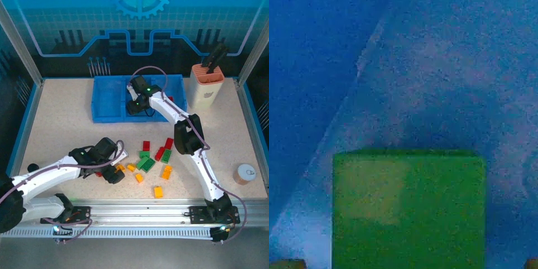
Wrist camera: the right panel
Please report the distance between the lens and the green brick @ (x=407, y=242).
8.8 cm.
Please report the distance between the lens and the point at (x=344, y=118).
12.2 cm.
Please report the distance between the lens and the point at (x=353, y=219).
8.9 cm.
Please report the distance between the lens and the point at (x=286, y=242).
12.4 cm.
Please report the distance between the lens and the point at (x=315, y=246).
12.3 cm.
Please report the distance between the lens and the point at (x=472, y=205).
8.7 cm.
